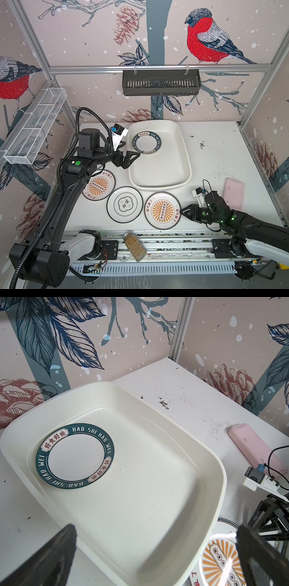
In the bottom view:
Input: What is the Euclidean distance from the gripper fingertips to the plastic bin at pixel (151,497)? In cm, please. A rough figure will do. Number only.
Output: 33
